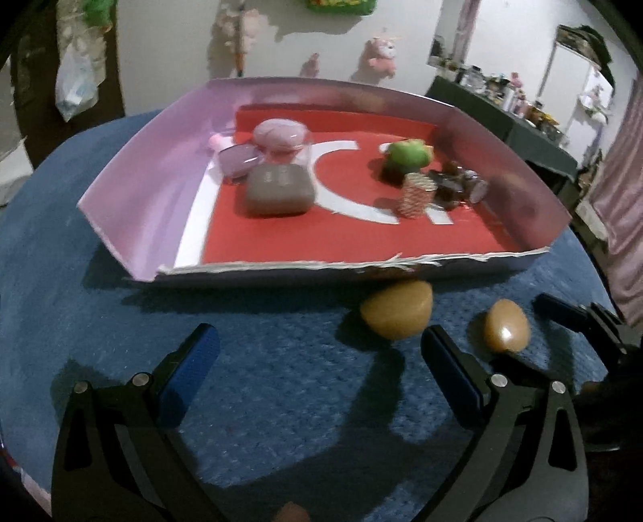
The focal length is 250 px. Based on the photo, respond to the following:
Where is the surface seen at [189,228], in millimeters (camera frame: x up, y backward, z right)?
(20, -156, -90)

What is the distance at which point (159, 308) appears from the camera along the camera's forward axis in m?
0.117

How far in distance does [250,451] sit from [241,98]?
1.010 feet

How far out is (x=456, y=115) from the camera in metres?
0.252

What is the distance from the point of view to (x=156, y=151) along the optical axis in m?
0.137

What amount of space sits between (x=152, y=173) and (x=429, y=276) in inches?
7.58

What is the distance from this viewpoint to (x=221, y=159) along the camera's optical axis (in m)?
0.186

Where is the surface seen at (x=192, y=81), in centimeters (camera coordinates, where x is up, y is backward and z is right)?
(91.7, -92.9, -66.0)

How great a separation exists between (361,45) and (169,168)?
138.1 cm

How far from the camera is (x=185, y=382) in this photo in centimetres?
7.2

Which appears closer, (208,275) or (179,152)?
(208,275)

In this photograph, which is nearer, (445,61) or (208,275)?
(208,275)

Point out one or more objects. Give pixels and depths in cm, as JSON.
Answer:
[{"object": "shallow box", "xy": [152, 168], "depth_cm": 13.5}, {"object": "green toy", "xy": [408, 155], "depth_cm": 20.9}, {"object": "grey case", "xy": [279, 190], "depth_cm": 16.2}, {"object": "pink lidded pot", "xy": [279, 133], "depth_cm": 21.4}]

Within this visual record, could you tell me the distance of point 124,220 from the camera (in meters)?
0.105

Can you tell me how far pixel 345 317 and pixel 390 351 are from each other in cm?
3.1

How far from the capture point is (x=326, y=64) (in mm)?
1033

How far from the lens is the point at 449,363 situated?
0.082 meters

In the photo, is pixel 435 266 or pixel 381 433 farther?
pixel 435 266
